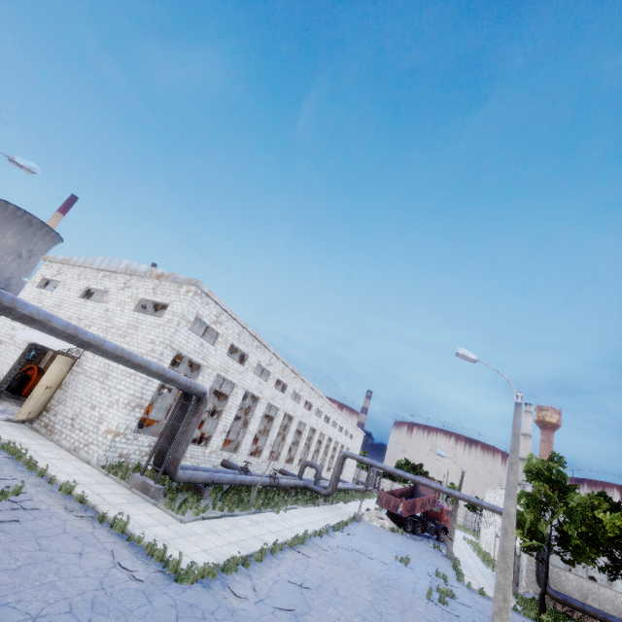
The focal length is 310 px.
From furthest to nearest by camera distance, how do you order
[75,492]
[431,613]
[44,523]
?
[431,613], [75,492], [44,523]

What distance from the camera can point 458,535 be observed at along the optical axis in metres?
51.6

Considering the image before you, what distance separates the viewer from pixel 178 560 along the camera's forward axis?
29.8ft

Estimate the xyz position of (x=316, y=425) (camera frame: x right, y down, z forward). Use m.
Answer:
(0.75, 16.02, 43.62)

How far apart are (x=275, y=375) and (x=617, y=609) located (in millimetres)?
31219

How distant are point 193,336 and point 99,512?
11.1 m

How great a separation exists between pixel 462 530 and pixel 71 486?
73.4m

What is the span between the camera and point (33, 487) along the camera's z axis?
1097cm

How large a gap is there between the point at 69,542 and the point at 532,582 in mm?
32652

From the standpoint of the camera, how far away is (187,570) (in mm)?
8773

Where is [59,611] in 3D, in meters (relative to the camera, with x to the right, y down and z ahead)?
(-4.99, 5.97, 6.17)

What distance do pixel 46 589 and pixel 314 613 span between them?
7452 millimetres

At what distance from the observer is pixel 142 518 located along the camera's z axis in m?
11.8

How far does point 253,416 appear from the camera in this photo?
1129 inches

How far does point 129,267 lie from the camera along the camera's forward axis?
23.0 meters

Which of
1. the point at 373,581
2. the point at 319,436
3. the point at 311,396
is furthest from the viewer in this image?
the point at 319,436

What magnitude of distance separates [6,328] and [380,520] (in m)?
37.2

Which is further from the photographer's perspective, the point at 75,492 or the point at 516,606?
the point at 516,606

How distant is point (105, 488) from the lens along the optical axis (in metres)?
13.4

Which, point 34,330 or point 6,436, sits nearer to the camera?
point 6,436

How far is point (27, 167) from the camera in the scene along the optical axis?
11719 millimetres

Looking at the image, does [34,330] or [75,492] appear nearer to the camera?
[75,492]

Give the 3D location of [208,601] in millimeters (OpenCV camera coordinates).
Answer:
(-2748, 7776, 8336)
